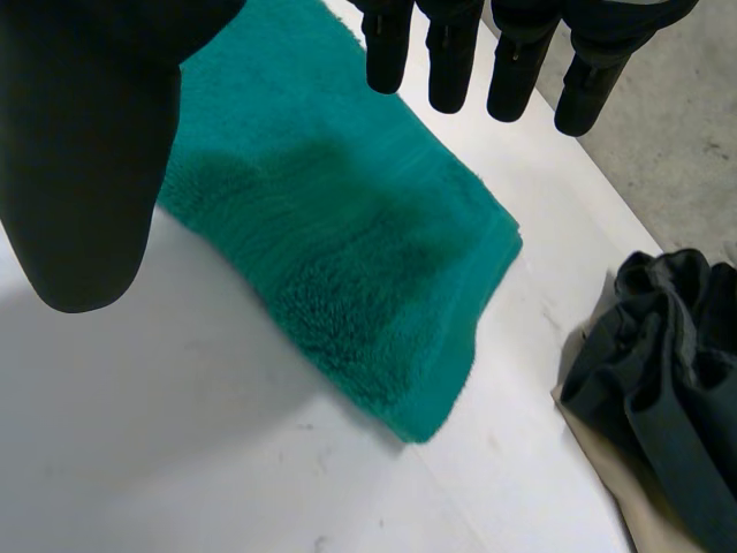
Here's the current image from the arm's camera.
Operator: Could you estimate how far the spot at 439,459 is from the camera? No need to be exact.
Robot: About 18 centimeters
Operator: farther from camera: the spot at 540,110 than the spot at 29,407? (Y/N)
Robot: Y
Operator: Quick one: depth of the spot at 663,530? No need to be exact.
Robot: About 22 centimeters
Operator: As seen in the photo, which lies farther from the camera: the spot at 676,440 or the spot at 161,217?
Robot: The spot at 676,440
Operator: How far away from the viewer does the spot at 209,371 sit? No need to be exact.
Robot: About 14 centimeters
